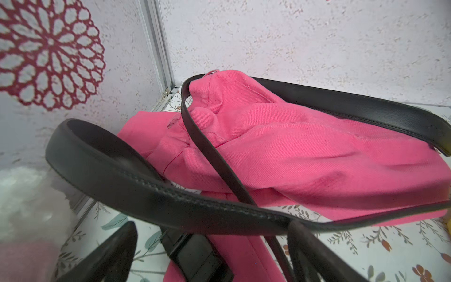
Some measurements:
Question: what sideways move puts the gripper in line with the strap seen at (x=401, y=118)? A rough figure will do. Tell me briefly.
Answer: Roughly 230 millimeters right.

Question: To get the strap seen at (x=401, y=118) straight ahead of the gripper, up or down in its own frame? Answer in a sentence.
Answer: The gripper should go up.

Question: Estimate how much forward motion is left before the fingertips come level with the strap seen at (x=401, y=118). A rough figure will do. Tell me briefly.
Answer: 121 millimeters forward.

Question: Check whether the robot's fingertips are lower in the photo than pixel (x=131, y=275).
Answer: No.

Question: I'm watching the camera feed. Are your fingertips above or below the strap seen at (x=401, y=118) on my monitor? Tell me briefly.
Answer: The fingertips appear below the strap seen at (x=401, y=118) in the image.

